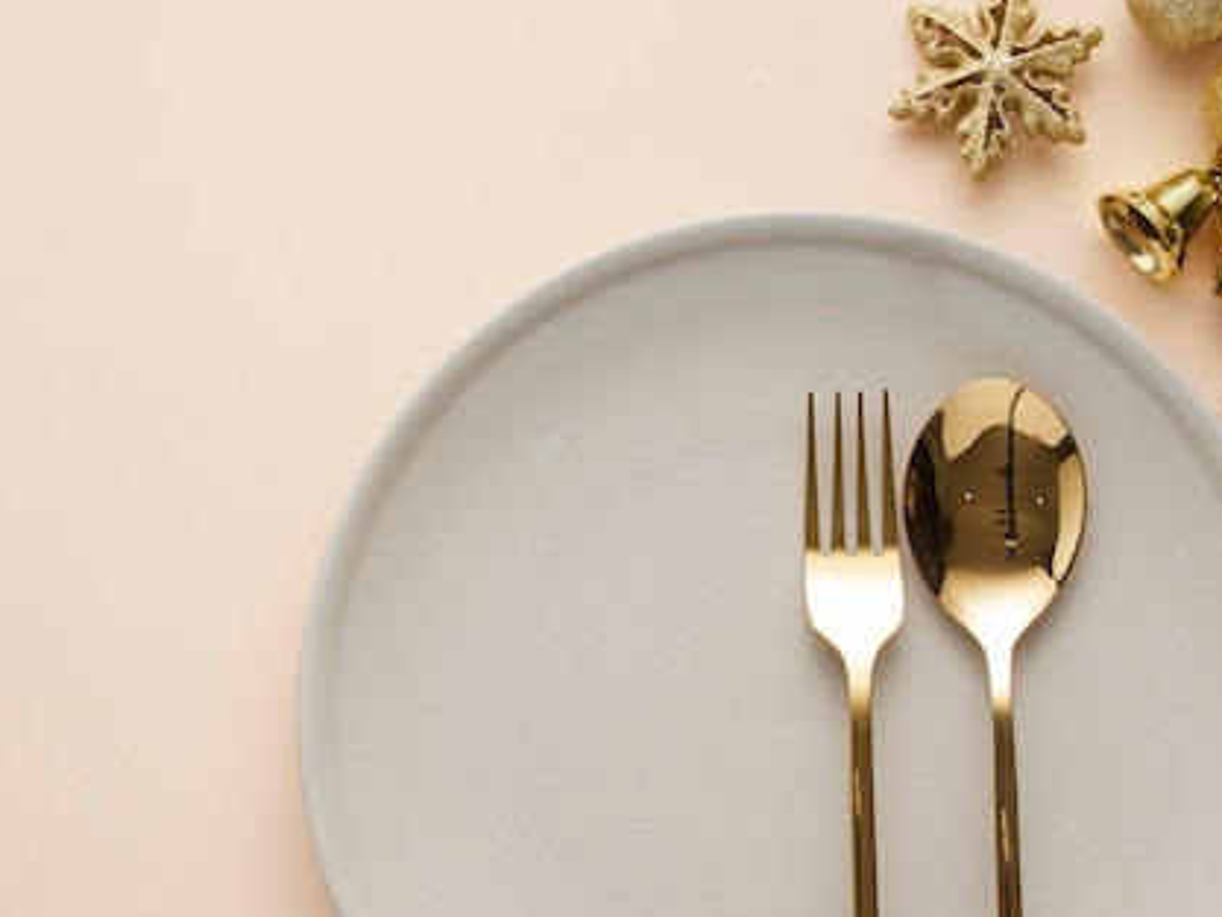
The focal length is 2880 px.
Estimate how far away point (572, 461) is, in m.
0.738
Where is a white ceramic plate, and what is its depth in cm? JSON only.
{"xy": [704, 725], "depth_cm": 73.6}
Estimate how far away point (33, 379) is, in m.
0.766
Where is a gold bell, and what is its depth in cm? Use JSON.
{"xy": [1158, 221], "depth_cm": 73.5}
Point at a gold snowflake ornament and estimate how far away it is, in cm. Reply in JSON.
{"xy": [994, 74], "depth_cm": 74.0}
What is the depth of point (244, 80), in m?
0.764
